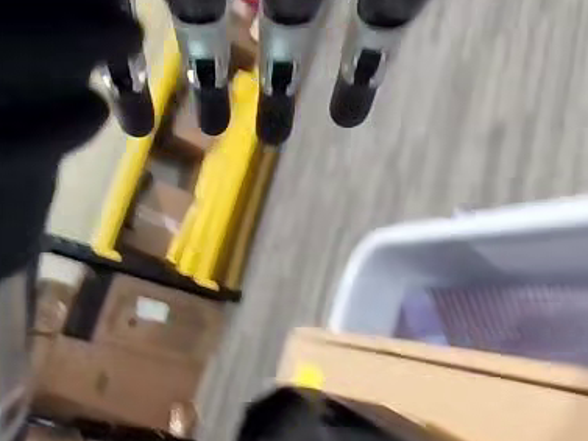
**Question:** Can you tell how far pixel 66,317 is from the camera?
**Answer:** 161.8 centimeters

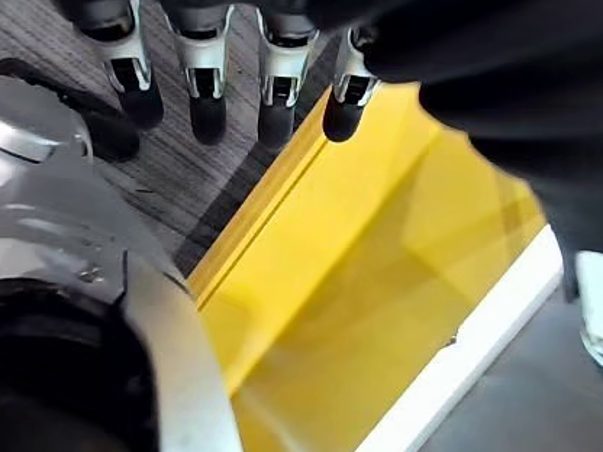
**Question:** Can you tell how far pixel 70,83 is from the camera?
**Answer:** 55.8 centimeters

